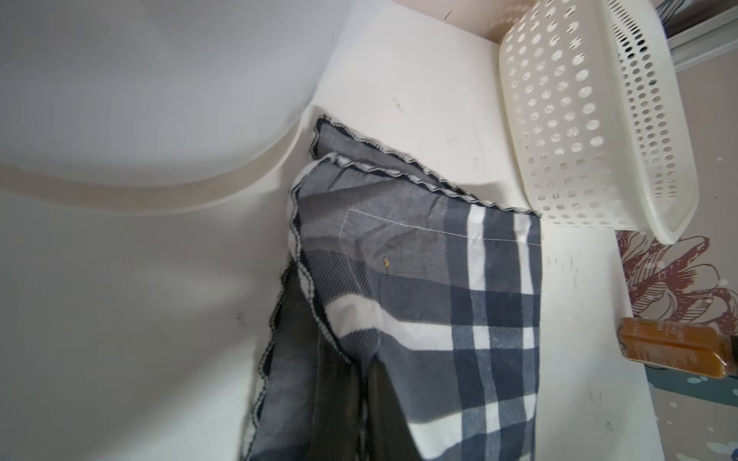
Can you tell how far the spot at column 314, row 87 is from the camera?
Approximately 13.9 cm
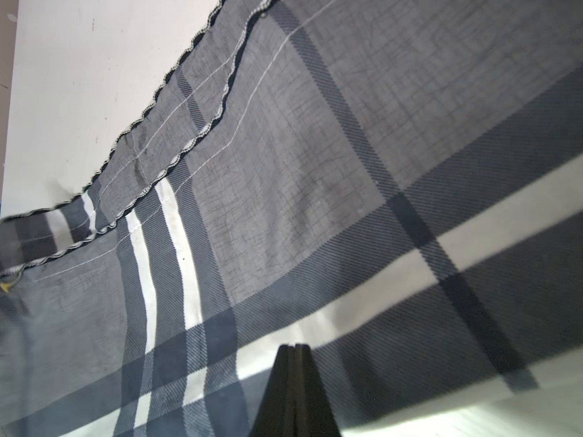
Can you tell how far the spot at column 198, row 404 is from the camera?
Approximately 13.8 cm
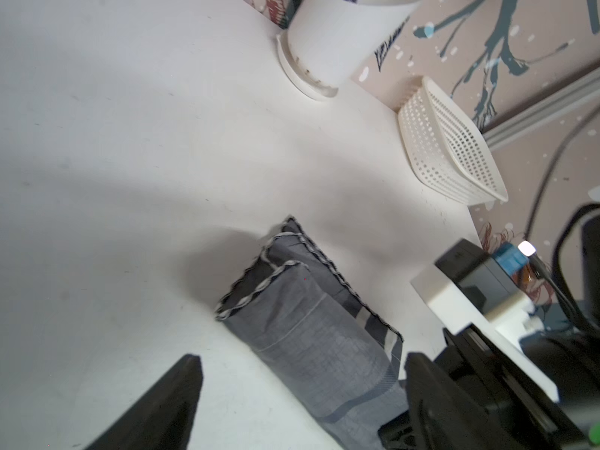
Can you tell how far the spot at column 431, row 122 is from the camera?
Approximately 48.1 cm
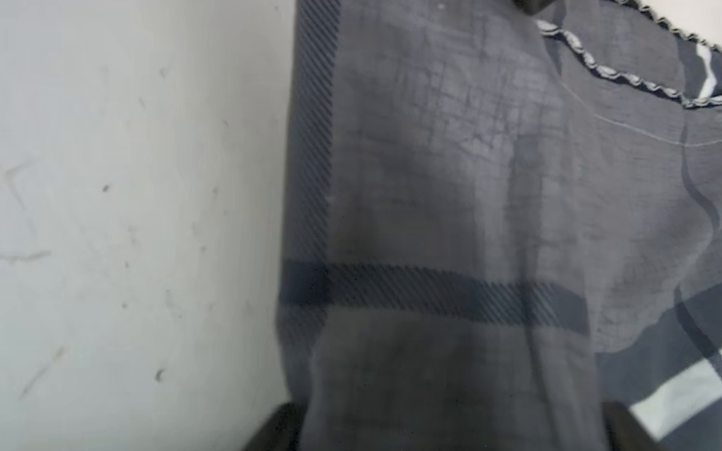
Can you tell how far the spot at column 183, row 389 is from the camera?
Approximately 10.1 cm
